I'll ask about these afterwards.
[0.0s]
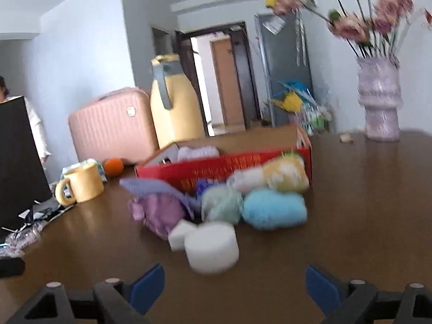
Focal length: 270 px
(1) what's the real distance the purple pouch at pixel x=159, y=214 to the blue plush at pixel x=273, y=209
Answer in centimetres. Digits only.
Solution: 15.7
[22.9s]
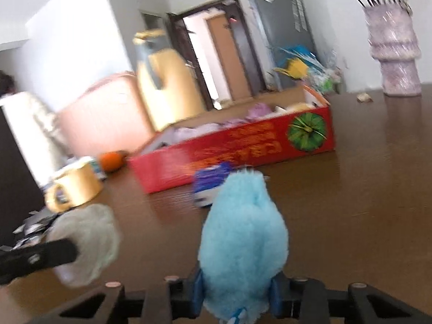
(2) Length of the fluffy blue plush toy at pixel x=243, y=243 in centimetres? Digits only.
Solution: 7.0
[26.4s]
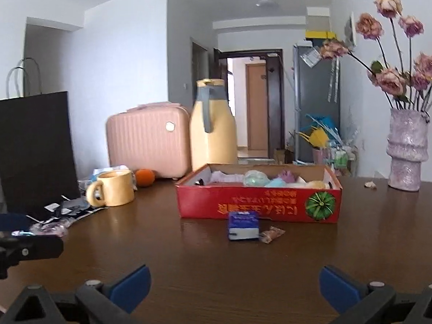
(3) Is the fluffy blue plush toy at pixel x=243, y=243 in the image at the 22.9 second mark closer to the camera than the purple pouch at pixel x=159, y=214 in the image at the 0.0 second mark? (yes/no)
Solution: yes
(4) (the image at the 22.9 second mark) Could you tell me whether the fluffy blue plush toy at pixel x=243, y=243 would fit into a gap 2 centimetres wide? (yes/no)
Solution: no
